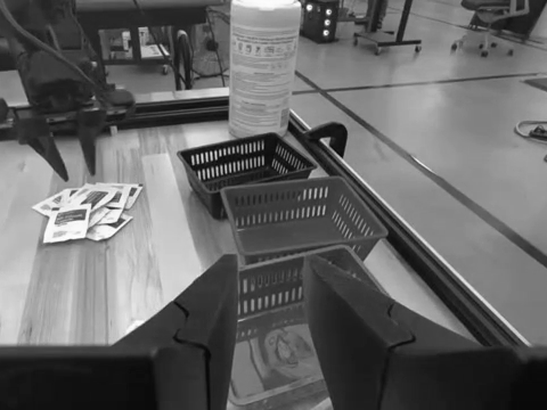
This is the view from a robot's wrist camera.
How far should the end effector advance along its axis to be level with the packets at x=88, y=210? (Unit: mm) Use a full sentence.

Projected onto the approach axis, the distance from the fingertips to the packets at x=88, y=210 comes to 339 mm.

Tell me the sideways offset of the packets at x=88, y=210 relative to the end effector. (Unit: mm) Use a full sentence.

The lateral move that lines the hand up with the packets at x=88, y=210 is 199 mm to the left.

